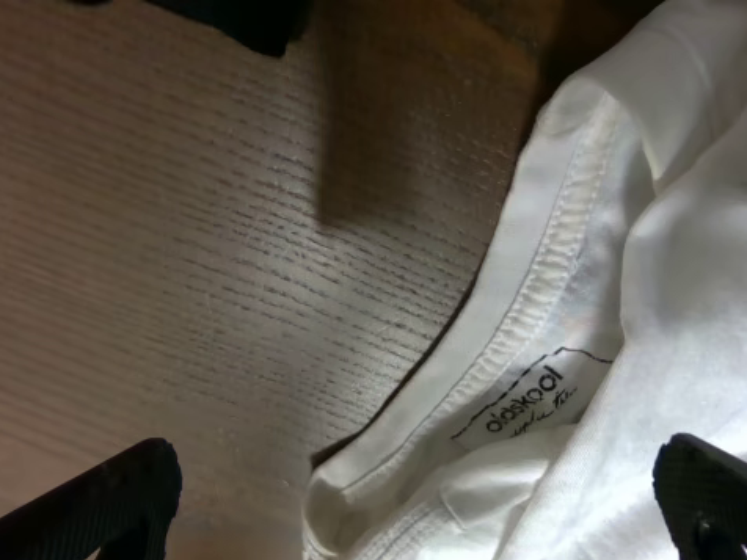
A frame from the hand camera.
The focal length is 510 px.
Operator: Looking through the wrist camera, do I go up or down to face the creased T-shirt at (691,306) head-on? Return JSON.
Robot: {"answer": "up"}
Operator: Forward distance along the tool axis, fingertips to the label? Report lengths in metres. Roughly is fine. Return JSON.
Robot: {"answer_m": 0.05}
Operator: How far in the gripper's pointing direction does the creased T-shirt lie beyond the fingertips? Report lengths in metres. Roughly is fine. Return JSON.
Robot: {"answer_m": 0.03}
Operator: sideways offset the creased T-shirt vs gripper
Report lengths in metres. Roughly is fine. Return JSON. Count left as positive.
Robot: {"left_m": -0.06}
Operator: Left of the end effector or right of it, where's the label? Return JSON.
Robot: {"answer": "right"}
